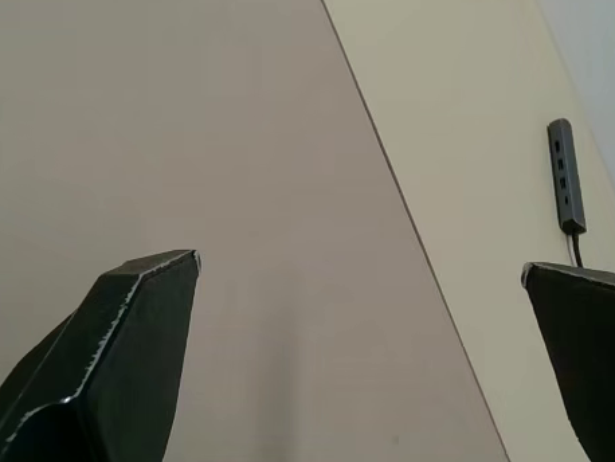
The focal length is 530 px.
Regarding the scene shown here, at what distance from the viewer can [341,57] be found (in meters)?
0.285

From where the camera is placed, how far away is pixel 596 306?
2.93 inches

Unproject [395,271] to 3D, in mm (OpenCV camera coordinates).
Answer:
(42, 19, 252)

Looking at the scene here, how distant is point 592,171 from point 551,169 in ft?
0.494

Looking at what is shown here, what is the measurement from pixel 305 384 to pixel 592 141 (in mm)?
582

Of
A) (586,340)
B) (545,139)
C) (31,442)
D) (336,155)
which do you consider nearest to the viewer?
(31,442)

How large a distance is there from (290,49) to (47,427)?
230mm

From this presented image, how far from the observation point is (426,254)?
27.1 centimetres

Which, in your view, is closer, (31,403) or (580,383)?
(31,403)

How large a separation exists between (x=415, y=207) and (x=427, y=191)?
0.060 ft

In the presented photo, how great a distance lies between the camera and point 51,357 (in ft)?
0.201

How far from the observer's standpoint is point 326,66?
0.273m

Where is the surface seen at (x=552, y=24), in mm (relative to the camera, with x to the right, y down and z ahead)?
(304, -256, 644)

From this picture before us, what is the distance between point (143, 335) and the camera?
7.2 centimetres

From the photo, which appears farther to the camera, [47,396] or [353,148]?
[353,148]

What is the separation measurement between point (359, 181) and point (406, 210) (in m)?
0.035

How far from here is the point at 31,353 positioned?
2.51 inches

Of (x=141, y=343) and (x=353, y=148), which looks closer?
(x=141, y=343)

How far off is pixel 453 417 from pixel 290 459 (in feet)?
0.327

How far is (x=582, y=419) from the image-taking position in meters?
0.079

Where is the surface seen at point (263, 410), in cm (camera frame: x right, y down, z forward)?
(-1.4, 6.0, 17.6)

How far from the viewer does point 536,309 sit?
0.312 ft

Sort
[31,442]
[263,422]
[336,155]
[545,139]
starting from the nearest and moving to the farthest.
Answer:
1. [31,442]
2. [263,422]
3. [336,155]
4. [545,139]
